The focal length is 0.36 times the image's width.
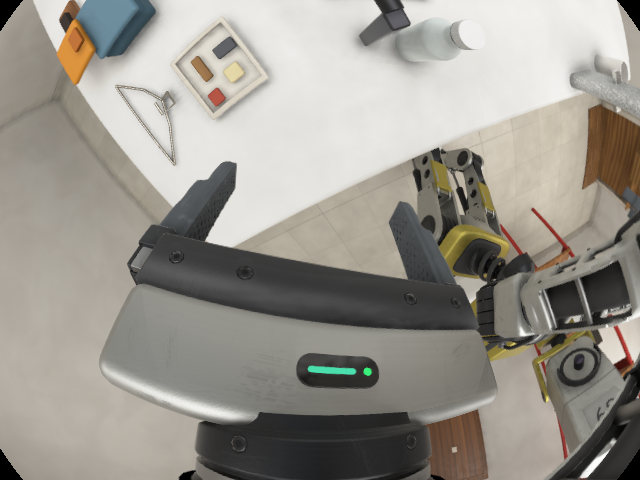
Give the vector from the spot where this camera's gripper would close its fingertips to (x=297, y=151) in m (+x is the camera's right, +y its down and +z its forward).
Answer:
(-0.040, -0.129, 0.244)

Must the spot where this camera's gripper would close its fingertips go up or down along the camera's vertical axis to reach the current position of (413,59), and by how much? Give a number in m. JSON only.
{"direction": "up", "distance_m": 0.240}

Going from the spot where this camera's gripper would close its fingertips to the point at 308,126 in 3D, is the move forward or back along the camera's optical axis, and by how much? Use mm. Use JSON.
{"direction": "forward", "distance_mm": 213}

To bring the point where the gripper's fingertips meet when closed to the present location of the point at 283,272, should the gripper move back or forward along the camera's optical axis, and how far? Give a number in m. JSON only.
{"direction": "back", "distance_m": 0.086}

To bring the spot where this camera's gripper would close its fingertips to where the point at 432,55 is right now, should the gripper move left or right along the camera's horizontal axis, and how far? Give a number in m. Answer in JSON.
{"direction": "right", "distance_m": 0.136}

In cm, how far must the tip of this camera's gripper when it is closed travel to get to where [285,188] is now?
31.0

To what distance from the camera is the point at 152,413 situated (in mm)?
900

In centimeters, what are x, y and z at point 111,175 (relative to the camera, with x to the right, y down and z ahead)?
(-166.6, -51.6, 125.3)

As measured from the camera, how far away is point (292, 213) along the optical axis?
0.486 meters

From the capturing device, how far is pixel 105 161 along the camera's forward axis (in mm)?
1184

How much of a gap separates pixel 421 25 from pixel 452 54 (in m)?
0.051

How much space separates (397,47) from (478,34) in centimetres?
17.0

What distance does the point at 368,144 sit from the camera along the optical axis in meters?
0.383

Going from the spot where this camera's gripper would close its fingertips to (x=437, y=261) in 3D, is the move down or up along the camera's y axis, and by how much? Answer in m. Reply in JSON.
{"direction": "down", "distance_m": 0.042}

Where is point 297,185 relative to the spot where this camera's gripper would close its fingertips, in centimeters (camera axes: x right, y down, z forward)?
(-4.3, -7.5, 29.0)

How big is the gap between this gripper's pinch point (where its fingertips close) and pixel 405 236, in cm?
6.3

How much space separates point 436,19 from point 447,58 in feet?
0.171

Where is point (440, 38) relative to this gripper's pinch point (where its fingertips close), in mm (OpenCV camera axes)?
(133, -189, 8)

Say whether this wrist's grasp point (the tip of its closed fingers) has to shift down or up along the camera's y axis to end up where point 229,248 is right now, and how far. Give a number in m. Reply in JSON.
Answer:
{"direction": "down", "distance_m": 0.034}

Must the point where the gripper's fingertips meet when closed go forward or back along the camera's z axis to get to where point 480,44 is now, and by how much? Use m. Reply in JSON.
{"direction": "back", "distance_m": 0.023}
